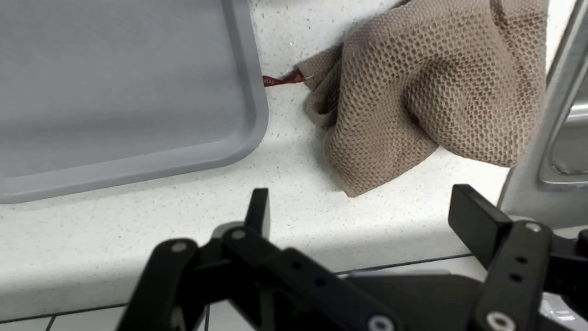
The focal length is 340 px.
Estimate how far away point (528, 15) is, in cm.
28.3
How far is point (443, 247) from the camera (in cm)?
48.1
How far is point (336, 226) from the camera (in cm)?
42.5
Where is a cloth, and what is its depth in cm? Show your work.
Location: (390, 101)
Opposite edges: (313, 111), (544, 66)
Size in the image = sqrt((544 - 313)**2 + (111 - 66)**2) = 235 px
Actual size ~ 20.8 cm
Depth = focal length * actual size / size in the image = 340 * 20.8 / 235 = 30.1 cm
